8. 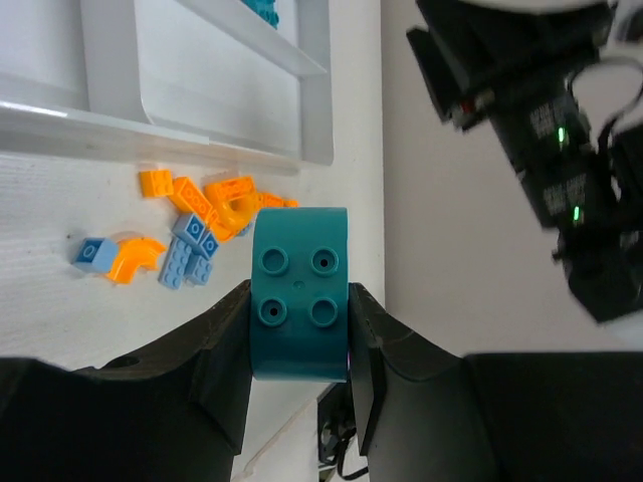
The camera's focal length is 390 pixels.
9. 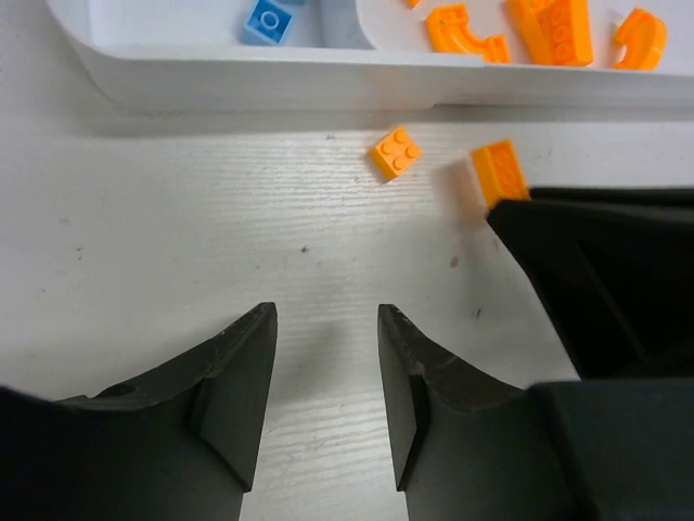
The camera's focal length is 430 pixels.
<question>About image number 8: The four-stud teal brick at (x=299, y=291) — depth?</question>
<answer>About 12.7 cm.</answer>
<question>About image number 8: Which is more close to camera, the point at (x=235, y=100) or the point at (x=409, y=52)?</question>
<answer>It's the point at (x=235, y=100).</answer>
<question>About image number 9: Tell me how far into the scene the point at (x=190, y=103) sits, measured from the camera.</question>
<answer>Approximately 15.0 cm.</answer>
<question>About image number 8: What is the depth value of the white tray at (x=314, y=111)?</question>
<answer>That's 42.8 cm.</answer>
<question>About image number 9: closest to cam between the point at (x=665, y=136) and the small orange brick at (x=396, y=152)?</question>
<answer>The small orange brick at (x=396, y=152) is nearer.</answer>
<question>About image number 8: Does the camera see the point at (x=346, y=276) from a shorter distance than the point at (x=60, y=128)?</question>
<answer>Yes.</answer>
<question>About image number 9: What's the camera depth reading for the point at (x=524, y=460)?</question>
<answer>4.1 cm from the camera.</answer>
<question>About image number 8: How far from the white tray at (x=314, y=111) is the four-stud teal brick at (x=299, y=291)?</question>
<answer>Somewhere around 34.1 cm.</answer>
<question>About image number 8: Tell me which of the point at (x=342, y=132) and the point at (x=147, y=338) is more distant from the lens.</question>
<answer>The point at (x=342, y=132) sits farther back.</answer>
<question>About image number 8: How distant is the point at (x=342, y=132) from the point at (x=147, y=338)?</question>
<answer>Roughly 40.6 cm.</answer>
